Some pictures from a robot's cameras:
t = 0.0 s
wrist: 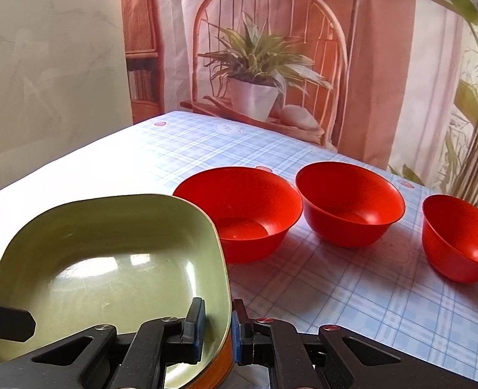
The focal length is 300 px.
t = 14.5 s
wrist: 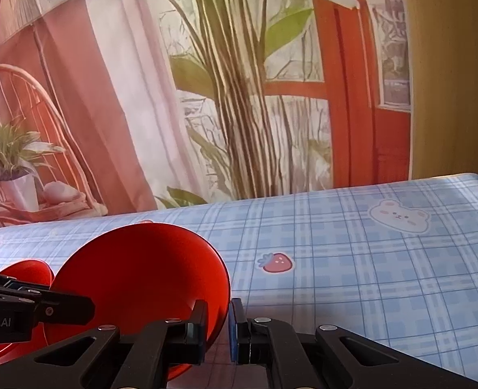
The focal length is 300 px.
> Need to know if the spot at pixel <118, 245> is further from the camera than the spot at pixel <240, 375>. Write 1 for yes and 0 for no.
1
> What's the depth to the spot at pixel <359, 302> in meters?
I'd say 0.199 metres.
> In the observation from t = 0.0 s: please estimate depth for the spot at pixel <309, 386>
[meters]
Close to 0.056 metres.
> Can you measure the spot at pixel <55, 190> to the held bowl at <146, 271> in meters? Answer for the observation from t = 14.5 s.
About 0.449 metres apart.
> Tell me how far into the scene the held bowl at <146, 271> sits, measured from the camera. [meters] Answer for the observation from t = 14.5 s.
Roughly 0.194 metres.
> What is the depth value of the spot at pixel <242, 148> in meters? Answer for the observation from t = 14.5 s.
Roughly 0.417 metres from the viewpoint.
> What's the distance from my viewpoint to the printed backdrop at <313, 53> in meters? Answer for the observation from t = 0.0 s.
Around 0.551 metres.
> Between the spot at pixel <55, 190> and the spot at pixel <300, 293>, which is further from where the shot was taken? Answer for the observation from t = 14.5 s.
The spot at pixel <55, 190>, I'd say.
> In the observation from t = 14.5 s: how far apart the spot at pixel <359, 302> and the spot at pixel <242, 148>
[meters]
0.270 metres
